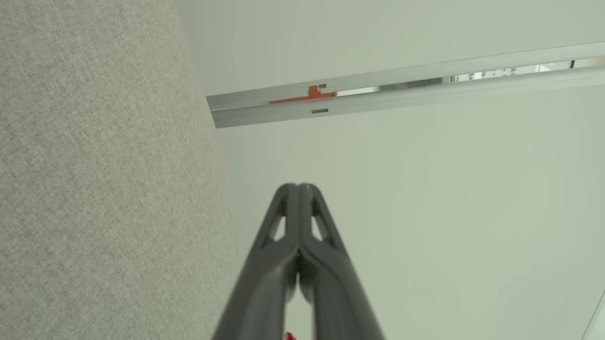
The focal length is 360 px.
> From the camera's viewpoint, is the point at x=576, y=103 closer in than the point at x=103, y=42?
nope
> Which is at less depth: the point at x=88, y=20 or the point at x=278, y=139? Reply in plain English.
The point at x=88, y=20 is closer.
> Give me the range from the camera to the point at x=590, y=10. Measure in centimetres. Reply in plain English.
That's 61.9 centimetres.
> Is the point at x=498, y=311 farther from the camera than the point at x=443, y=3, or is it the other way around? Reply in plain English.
The point at x=498, y=311, it's more distant.
